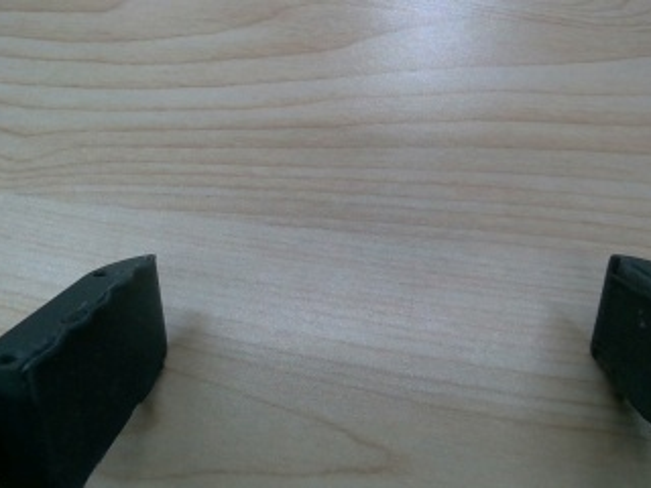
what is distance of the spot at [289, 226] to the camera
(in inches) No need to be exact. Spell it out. four inches
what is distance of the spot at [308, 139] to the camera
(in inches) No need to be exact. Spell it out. five inches
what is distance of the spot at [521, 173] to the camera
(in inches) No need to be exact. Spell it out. five inches
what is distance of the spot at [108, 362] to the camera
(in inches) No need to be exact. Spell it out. three inches
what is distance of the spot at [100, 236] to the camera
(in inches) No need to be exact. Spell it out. four inches
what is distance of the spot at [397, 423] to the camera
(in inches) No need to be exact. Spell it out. four inches
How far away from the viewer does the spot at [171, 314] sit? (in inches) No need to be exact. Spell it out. four inches
